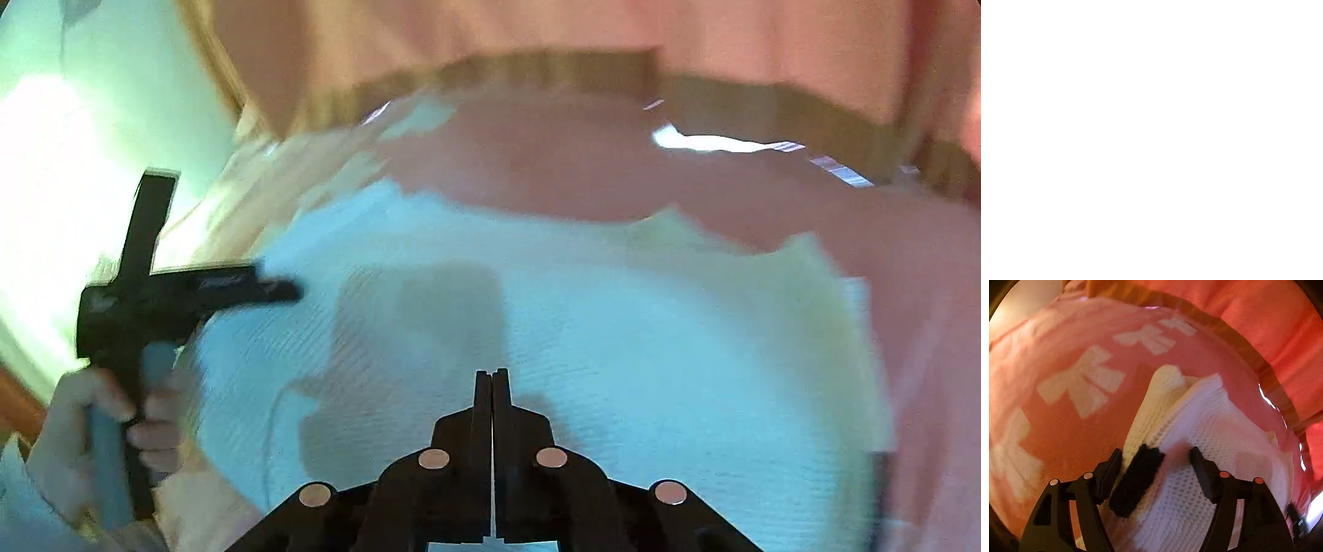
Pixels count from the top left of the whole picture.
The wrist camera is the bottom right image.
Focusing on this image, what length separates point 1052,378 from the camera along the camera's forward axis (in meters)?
0.120

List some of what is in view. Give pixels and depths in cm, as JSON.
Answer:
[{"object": "pink bow-print cover", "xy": [1052, 426], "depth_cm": 10.4}]

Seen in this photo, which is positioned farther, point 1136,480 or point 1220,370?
point 1220,370

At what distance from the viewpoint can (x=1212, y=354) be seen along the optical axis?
255mm

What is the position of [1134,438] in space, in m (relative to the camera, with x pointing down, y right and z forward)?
(0.018, -0.019, 0.110)

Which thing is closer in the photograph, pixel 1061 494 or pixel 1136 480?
pixel 1061 494

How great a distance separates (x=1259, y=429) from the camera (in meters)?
0.208

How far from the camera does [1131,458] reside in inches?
3.99

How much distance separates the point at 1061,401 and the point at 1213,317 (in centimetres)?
38.6

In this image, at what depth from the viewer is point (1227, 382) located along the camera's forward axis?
0.231 m

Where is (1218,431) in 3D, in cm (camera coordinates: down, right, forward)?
(1.8, 7.9, 15.0)

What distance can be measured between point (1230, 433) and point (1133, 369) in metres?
0.161

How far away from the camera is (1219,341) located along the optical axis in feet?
0.966

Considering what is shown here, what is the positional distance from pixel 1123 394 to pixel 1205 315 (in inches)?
12.59

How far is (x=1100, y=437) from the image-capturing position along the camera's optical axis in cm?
11.9

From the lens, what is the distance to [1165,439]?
106 millimetres

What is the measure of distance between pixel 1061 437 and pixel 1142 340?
19.4 cm
